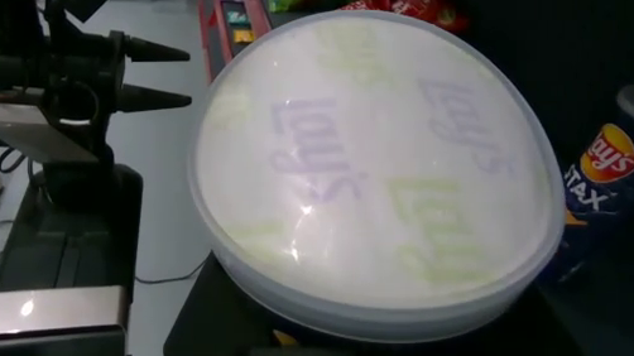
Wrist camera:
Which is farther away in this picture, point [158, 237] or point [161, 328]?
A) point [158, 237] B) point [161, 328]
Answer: A
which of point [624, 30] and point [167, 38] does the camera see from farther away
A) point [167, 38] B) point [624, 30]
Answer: A
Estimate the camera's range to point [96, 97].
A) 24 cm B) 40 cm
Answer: B
